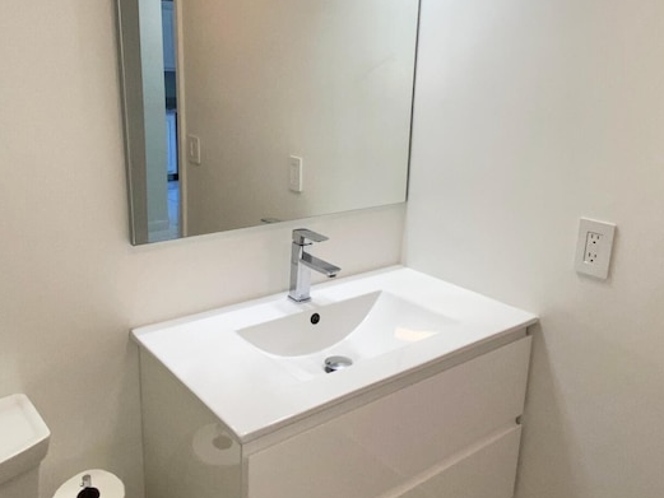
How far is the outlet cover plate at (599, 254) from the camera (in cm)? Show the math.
Edges: (599, 220), (589, 278)
True size ~ 13.3 cm
Apparent size = sqrt((599 - 589)**2 + (278 - 220)**2) = 59 px
Focal length ~ 580 px
Distance from the camera = focal length * true size / apparent size = 580 * 13.3 / 59 = 130.7 cm
